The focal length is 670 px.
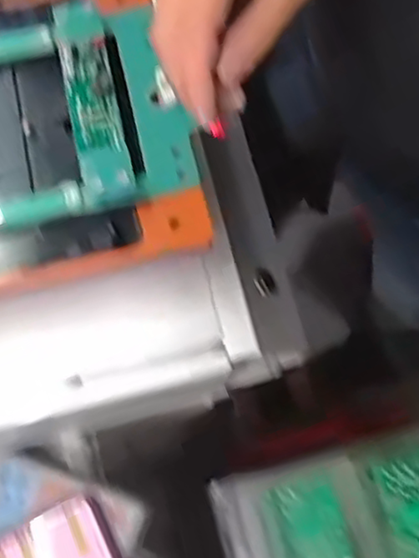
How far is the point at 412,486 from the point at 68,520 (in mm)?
265

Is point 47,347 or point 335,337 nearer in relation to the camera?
point 47,347

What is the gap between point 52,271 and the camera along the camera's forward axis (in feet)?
1.269

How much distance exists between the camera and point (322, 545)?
54.5 cm

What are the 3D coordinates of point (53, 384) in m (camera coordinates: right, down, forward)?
(-0.097, 0.065, 0.419)

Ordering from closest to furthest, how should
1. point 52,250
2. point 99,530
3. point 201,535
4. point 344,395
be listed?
point 52,250, point 99,530, point 201,535, point 344,395

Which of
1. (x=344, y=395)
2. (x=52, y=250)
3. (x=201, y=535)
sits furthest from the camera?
(x=344, y=395)

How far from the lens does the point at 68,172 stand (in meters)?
0.400

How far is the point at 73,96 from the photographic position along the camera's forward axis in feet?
1.323

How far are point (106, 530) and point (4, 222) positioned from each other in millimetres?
260

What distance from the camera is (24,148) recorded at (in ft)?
1.325

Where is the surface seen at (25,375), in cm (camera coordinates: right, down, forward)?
(-11.5, 6.0, 42.0)

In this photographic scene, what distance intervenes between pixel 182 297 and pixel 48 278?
89 millimetres

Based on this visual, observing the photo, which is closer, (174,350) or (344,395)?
(174,350)

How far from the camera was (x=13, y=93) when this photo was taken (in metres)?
0.416

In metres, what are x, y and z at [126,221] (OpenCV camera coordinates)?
(-0.049, -0.034, 0.389)

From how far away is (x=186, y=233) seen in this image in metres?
0.393

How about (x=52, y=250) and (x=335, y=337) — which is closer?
(x=52, y=250)

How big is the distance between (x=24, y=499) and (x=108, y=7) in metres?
0.361

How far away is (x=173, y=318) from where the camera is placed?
431 millimetres

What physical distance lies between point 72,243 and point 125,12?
158 mm

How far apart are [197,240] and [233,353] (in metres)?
0.080

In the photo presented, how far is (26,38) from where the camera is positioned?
1.360 ft
